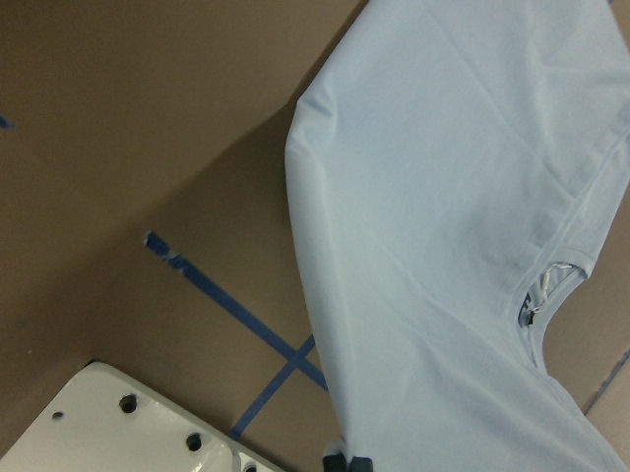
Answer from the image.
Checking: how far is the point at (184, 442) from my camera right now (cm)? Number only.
33.2
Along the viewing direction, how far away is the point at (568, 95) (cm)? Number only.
44.0
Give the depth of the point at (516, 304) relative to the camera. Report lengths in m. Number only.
0.470
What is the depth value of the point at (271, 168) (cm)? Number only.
32.9
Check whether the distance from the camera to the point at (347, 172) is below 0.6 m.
yes
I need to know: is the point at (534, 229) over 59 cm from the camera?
no
